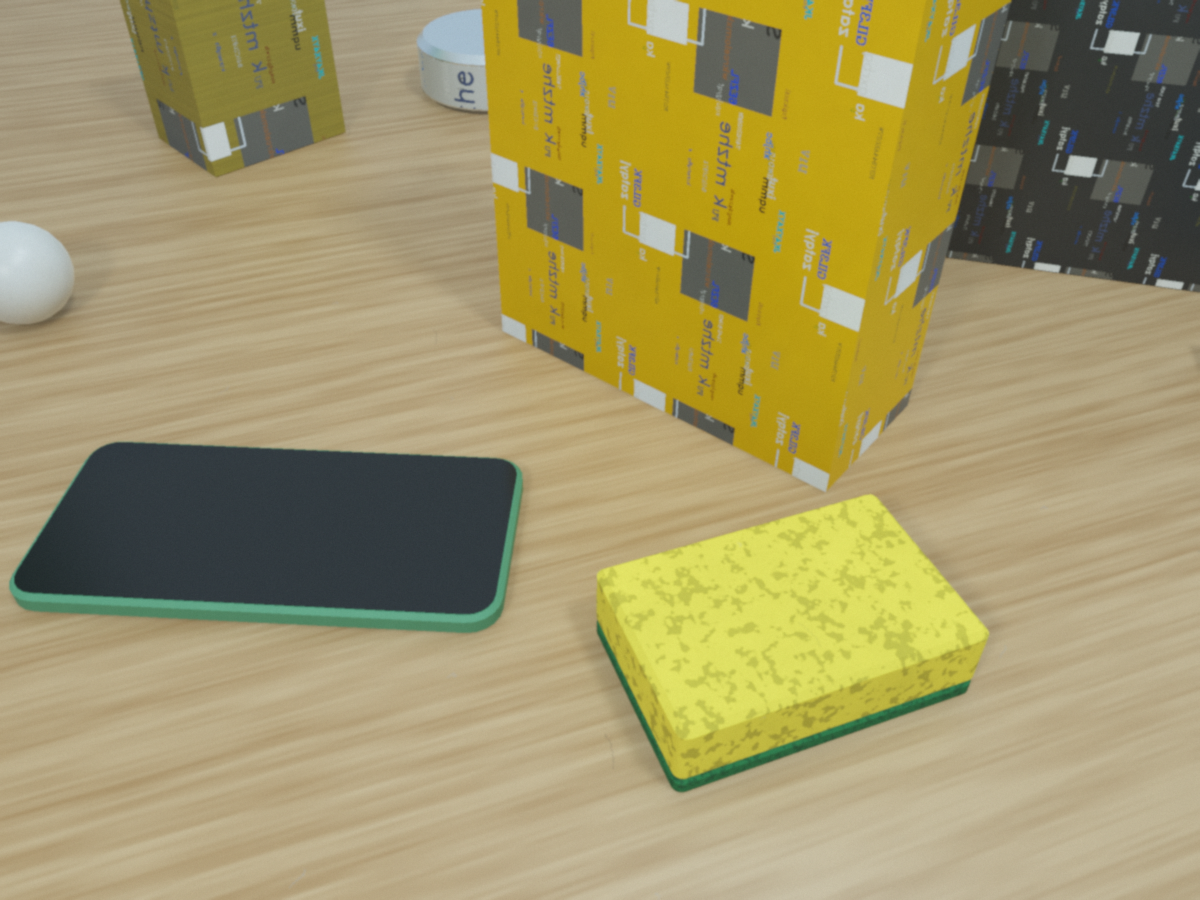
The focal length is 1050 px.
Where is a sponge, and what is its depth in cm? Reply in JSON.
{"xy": [783, 638], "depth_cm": 29.2}
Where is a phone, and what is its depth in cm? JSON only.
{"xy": [279, 538], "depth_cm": 34.8}
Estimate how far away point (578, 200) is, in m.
0.381
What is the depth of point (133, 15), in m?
0.538
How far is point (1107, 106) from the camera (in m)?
0.438
